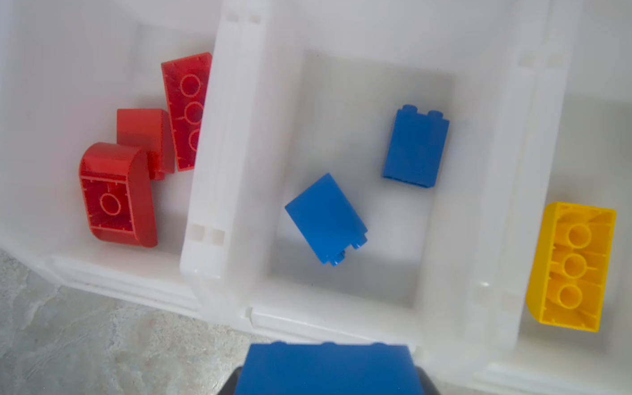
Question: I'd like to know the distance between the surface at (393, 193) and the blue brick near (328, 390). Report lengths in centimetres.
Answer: ~14.6 centimeters

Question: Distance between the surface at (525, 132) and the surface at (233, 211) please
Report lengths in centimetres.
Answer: It's about 12.1 centimeters.

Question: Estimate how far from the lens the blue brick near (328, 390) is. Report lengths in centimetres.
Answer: The blue brick near (328, 390) sits about 6.5 centimeters away.

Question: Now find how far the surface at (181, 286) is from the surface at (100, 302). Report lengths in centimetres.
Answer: Straight line: 10.3 centimeters.

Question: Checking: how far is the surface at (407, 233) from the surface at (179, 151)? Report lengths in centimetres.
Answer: 15.2 centimeters

